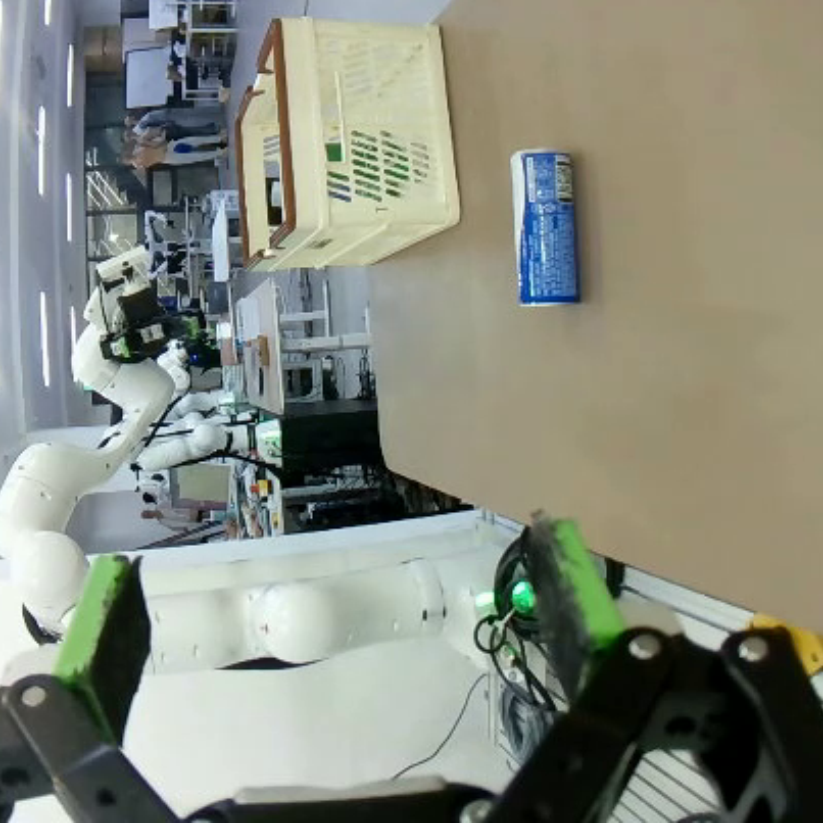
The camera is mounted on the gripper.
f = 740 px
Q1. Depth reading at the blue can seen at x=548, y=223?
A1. I'd estimate 59.4 cm.

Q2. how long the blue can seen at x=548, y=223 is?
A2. 13.2 cm end to end.

